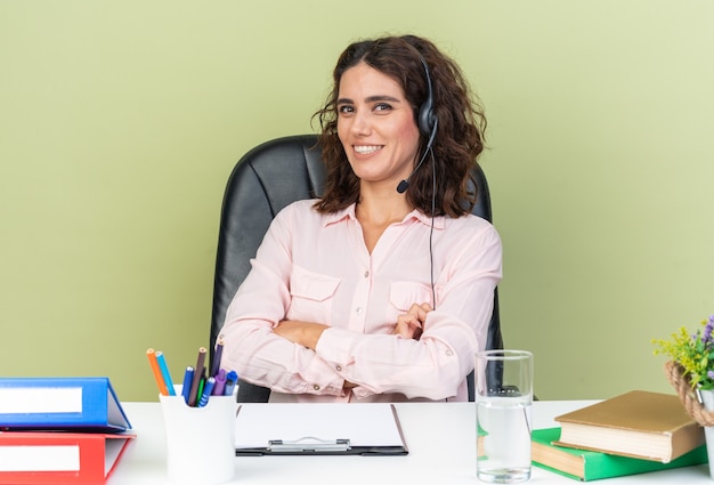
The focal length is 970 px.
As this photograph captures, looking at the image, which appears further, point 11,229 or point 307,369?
point 11,229

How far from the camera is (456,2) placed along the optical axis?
2.51 metres

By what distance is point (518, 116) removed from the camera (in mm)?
2516

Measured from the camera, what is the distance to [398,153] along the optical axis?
82.3 inches

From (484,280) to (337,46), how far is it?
0.85m

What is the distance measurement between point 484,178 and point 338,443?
1096 mm

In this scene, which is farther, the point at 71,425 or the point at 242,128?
the point at 242,128

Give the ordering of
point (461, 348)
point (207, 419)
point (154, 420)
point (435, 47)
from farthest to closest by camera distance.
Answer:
point (435, 47)
point (461, 348)
point (154, 420)
point (207, 419)

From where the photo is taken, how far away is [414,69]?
2.11 metres

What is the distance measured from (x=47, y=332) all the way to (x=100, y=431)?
4.74 ft

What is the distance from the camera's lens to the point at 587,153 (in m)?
2.52

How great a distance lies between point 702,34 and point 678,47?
0.07 metres

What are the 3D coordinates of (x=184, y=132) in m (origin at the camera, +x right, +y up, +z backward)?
(-0.44, 0.28, -2.49)

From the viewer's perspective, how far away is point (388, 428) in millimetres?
1302

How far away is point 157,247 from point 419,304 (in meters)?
0.84

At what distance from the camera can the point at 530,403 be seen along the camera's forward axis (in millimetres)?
1108

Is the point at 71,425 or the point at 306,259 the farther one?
the point at 306,259

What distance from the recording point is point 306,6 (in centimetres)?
250

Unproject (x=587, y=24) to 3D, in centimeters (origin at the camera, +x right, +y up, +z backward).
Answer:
(59, 56, -249)

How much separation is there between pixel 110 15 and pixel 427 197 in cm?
96

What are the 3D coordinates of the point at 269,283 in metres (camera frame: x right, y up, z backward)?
(-0.18, -0.09, -2.03)

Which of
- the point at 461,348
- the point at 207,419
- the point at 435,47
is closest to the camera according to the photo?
the point at 207,419

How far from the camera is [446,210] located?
6.92 feet
